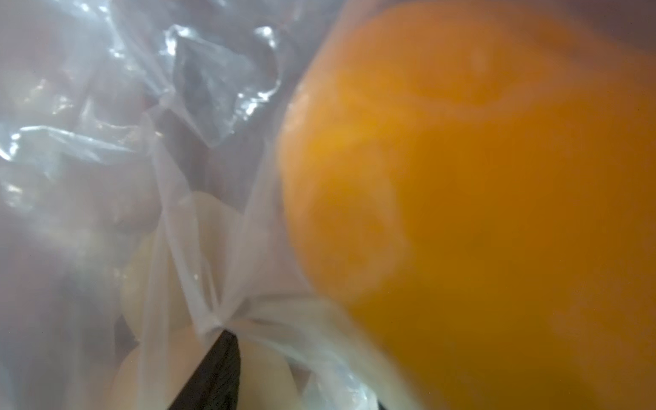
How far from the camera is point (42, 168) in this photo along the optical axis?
0.322ft

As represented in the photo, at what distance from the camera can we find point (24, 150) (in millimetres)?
95

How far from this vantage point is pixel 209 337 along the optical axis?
12.1cm

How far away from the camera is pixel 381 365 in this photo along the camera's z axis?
3.33 inches
